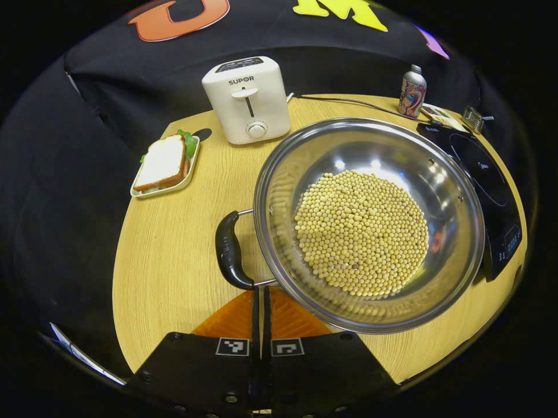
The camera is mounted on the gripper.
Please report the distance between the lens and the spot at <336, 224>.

21.0 centimeters

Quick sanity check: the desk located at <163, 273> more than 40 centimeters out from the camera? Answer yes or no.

No

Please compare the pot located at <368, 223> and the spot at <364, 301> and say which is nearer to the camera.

The spot at <364, 301>

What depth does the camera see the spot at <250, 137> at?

28.9 centimeters

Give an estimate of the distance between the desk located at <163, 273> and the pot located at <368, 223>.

27.6 centimeters

